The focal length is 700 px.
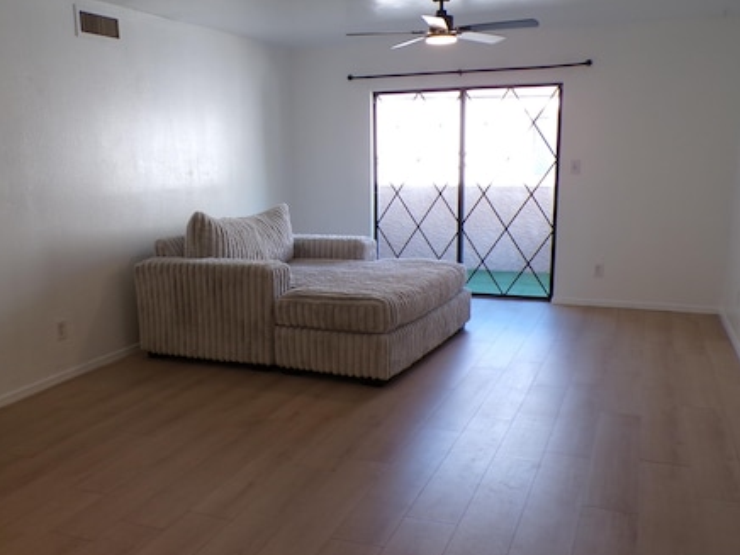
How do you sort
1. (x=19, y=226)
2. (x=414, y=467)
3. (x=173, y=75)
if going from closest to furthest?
(x=414, y=467) → (x=19, y=226) → (x=173, y=75)

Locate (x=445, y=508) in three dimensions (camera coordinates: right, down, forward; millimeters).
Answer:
(280, 866, 2632)

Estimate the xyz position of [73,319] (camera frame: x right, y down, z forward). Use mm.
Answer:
(-1858, 265, 4244)

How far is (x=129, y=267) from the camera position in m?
4.71

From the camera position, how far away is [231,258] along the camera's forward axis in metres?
4.67

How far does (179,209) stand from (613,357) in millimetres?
3222

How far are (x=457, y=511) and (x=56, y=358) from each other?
2720 millimetres

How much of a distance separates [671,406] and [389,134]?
157 inches

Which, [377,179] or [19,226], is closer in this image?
[19,226]

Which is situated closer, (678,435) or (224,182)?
(678,435)

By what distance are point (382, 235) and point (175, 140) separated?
2589mm

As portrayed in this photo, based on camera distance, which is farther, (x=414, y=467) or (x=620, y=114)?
(x=620, y=114)

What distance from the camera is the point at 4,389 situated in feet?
12.2

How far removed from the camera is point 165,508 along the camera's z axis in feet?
8.47

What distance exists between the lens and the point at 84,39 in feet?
13.9

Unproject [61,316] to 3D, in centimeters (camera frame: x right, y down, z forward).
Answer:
(-189, 24, 414)

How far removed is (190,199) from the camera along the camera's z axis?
211 inches

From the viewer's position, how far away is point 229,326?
4364 millimetres

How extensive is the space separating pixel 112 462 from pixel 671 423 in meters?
2.64

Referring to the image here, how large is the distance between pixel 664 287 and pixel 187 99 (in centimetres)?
414

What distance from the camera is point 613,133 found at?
19.8 feet

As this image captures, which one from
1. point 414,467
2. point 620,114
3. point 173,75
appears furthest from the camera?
point 620,114

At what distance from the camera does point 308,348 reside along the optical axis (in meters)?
4.19
